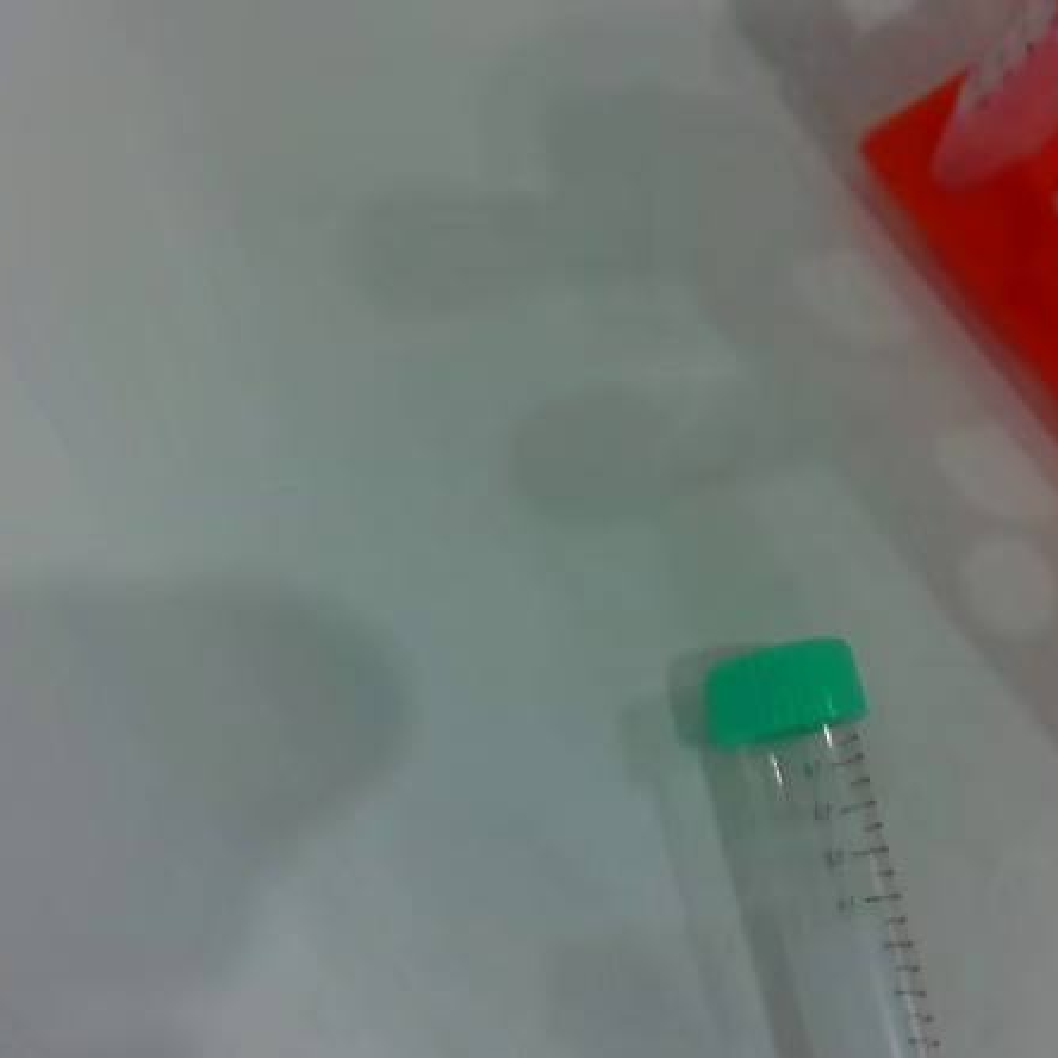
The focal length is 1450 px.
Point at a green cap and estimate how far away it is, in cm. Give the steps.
Position in the image: (792, 689)
Edges: (708, 708), (856, 674)
Span in the image = √((856 - 708)² + (708 - 674)²) = 152 px
Real span ≈ 1.9 cm
Distance from the camera = focal length × real span / span in the image = 1450 × 1.9 / 152 = 18.1 cm
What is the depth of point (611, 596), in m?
0.195
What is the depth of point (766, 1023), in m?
0.184
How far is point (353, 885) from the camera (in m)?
0.174
